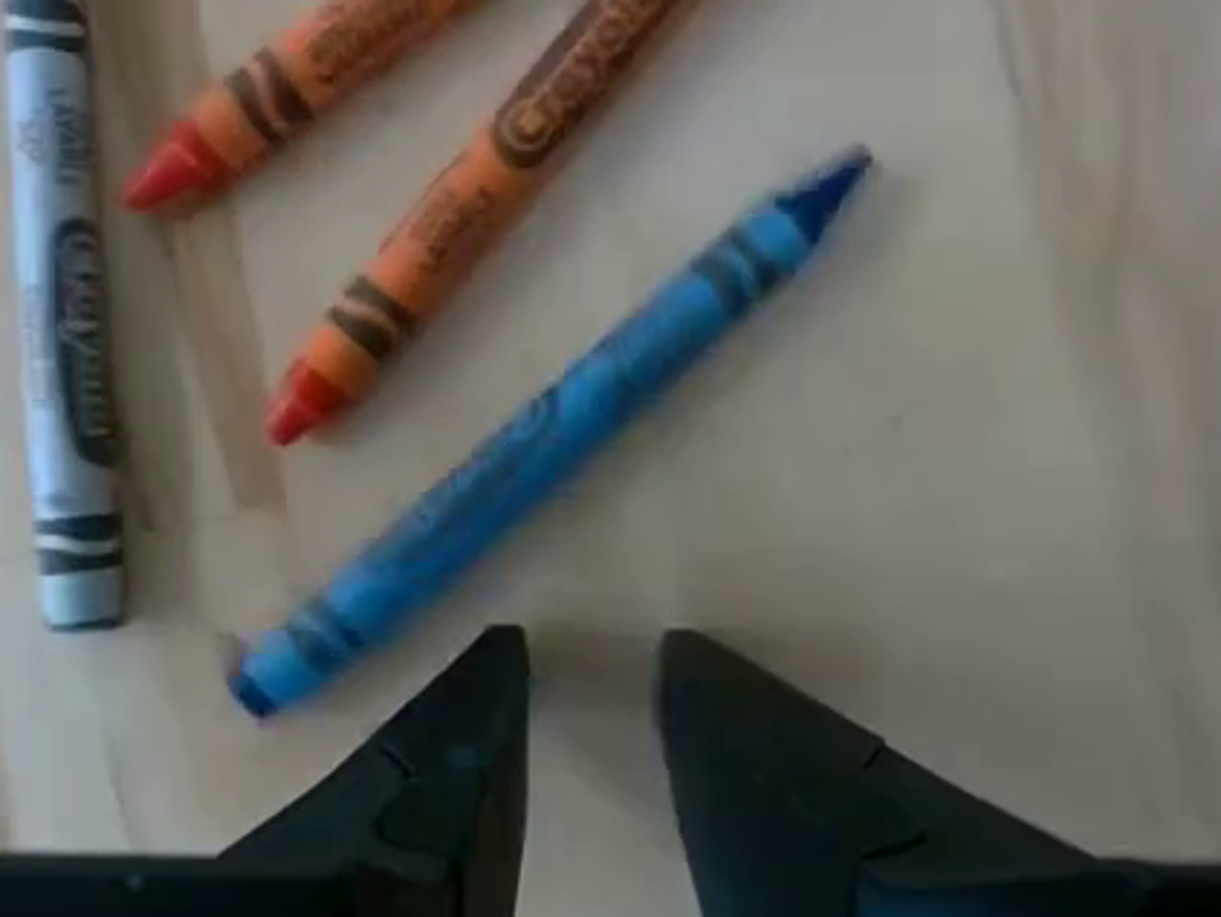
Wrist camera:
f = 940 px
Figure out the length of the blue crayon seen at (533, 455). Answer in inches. approx. 3.7 inches
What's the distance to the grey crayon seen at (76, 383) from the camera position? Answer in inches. approx. 4.3 inches
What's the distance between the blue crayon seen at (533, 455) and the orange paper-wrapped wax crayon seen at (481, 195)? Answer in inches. approx. 1.2 inches
